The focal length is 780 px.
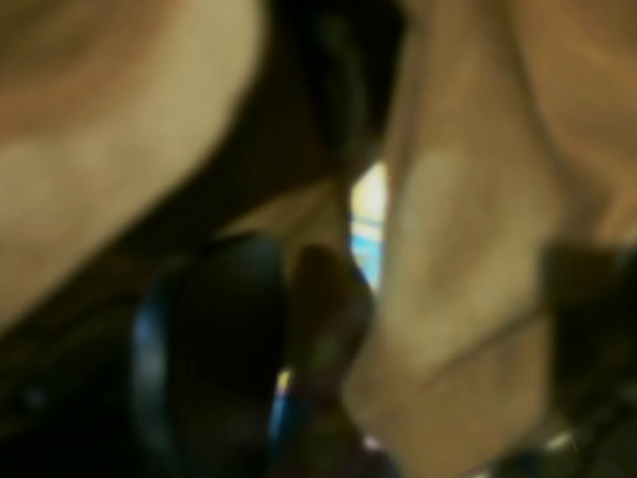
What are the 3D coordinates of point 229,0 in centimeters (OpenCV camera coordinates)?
(-1.1, -3.1, 11.3)

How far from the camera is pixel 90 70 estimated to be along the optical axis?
0.12 metres

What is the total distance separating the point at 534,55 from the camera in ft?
0.35

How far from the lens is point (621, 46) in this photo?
10.4 centimetres

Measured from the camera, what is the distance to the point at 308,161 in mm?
132

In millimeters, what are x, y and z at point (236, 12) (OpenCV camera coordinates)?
(-10, -30, 113)

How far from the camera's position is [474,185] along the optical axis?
0.11 metres

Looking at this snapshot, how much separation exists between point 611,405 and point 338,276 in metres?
0.05

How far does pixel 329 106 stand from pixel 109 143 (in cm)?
3.6

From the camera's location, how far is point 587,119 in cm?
10.6

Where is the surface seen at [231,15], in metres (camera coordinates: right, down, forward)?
(-0.011, -0.029, 0.113)

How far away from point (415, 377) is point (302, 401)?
0.112 ft

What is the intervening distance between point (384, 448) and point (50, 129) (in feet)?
0.22

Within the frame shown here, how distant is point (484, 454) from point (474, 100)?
0.183 ft

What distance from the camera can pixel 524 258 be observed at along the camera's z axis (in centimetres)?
10.5

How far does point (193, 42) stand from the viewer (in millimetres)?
114

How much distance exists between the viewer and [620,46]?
4.09 inches
